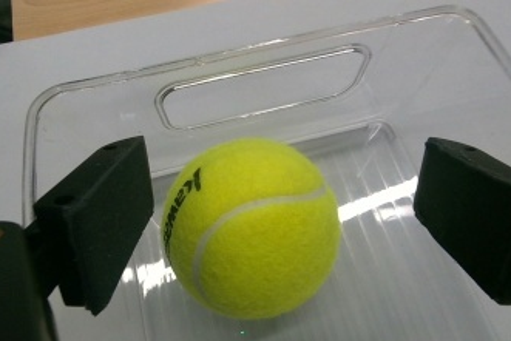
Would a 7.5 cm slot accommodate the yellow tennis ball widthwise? yes
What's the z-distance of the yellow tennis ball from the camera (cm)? 10.3
